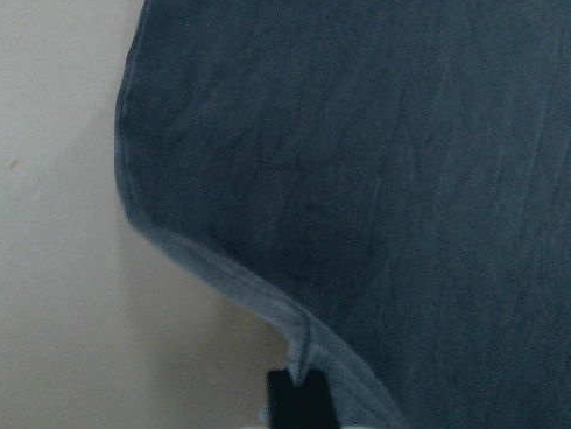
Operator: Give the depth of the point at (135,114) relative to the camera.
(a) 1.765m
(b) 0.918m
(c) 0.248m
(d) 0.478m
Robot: (c) 0.248m
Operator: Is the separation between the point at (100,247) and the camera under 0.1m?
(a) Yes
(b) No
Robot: (b) No
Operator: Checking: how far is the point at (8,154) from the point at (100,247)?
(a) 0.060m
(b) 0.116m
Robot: (a) 0.060m
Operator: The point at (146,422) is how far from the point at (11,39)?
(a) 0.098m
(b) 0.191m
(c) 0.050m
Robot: (b) 0.191m
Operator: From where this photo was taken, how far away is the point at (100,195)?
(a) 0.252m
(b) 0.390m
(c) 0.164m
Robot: (a) 0.252m
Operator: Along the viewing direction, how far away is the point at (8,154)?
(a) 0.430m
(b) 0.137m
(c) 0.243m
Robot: (c) 0.243m
